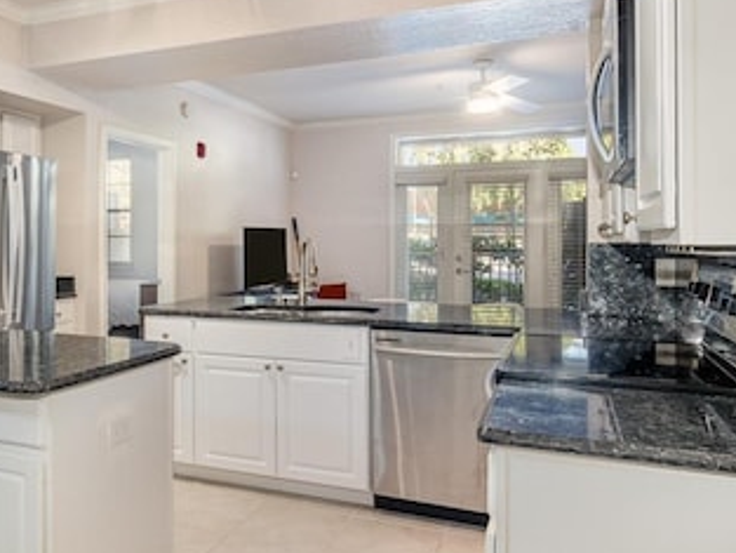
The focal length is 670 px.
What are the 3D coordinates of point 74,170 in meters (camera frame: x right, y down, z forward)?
(-1.92, -0.69, 4.12)

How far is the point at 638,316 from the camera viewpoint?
302 centimetres

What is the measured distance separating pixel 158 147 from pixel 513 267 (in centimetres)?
372

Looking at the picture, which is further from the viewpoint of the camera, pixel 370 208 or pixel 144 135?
pixel 370 208

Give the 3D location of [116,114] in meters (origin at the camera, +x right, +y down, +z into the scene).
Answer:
(-1.74, -1.12, 4.39)

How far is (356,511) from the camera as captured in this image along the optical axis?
319 centimetres

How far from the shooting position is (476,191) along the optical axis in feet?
23.0

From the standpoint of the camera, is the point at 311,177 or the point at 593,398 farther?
the point at 311,177

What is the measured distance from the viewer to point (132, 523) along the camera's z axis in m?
1.98

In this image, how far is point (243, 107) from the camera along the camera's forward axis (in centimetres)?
616

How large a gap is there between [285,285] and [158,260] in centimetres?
151

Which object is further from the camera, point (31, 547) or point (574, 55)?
point (574, 55)

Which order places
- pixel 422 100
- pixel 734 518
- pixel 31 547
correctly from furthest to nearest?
pixel 422 100 → pixel 31 547 → pixel 734 518

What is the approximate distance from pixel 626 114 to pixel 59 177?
12.1 ft

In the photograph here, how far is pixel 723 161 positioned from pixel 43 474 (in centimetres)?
161

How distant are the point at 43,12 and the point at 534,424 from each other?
3530 mm

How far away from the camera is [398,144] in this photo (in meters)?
7.19

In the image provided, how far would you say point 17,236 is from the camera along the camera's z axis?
3351mm

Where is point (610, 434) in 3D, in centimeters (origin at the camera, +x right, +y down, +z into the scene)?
(44, 30, 136)

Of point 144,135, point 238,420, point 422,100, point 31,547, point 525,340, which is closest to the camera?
point 31,547

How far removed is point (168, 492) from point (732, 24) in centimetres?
196

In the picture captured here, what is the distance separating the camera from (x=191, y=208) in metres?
5.28

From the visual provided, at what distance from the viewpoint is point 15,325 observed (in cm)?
337
